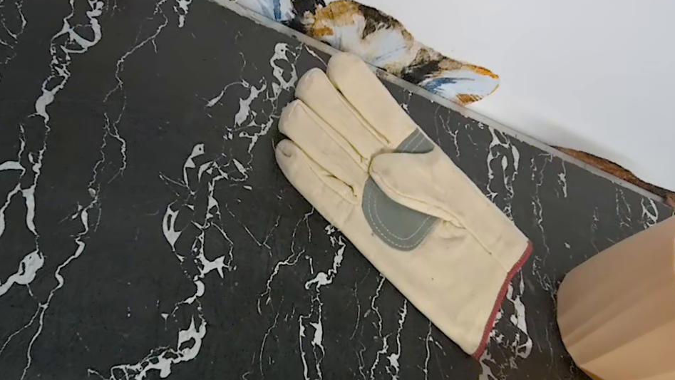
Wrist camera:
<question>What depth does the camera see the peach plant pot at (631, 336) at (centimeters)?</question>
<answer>Close to 36.7 cm.</answer>
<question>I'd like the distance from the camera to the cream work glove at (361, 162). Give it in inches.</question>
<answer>Estimated at 15.7 in.</answer>
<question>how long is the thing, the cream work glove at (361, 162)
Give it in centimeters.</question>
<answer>24.3 cm.</answer>
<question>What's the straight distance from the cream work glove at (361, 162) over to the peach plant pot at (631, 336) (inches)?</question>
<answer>Around 9.7 in.</answer>
